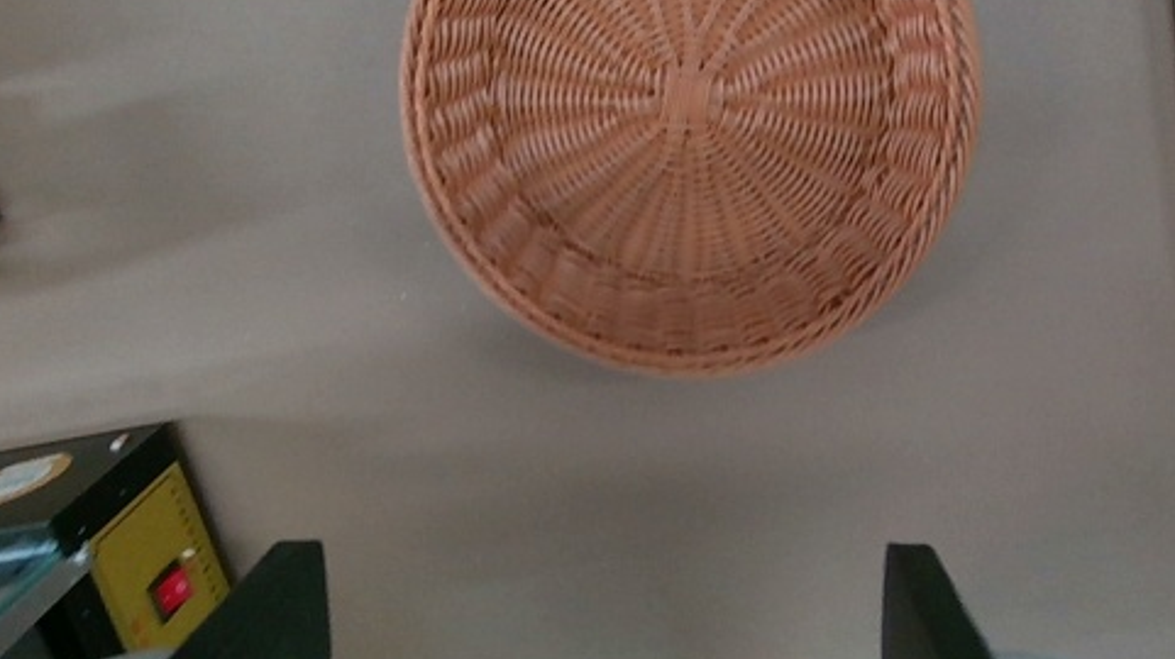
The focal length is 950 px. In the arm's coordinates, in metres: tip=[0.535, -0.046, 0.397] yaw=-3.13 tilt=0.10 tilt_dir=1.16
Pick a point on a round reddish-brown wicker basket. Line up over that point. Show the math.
Round reddish-brown wicker basket: pixel (690, 72)
Where the gripper would land: (686, 172)
Offset right in the picture ≈ 0.002 m
Offset up in the picture ≈ 0.056 m
Picture right, in the arm's axes = (cos(yaw), sin(yaw)) = (cos(-3.13), sin(-3.13)) = (-1.000, -0.012)
Picture up, in the arm's axes = (-sin(yaw), cos(yaw)) = (0.012, -1.000)
Move = offset right * picture right + offset up * picture up = 0.002 * (-1.000, -0.012) + 0.056 * (0.012, -1.000) = (-0.001, -0.056) m
New position = tip + move = (0.535, -0.046) + (-0.001, -0.056) = (0.534, -0.102) m
Length of the move = sqrt((-0.001)^2 + (-0.056)^2) = 0.056 m
Lined up to begin with (within 0.02 m)? 0.056 >= 0.02, so no
